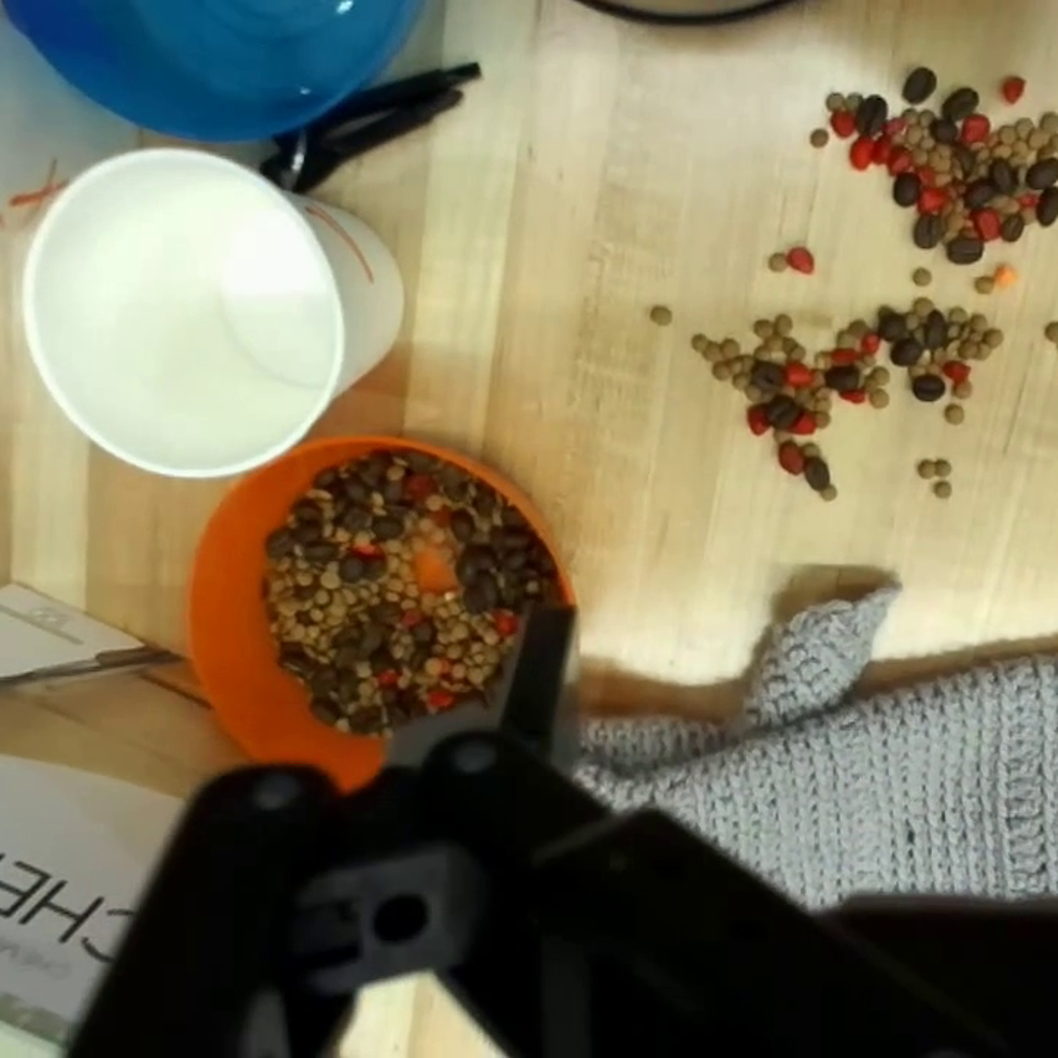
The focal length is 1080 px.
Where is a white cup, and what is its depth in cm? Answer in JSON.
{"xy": [213, 299], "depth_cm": 33.2}
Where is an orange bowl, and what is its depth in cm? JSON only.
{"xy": [259, 695], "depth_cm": 34.9}
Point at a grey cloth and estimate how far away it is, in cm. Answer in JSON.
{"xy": [983, 783], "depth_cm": 37.0}
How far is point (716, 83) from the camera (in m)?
0.321
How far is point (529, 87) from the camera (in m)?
0.324
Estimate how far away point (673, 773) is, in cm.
35.7
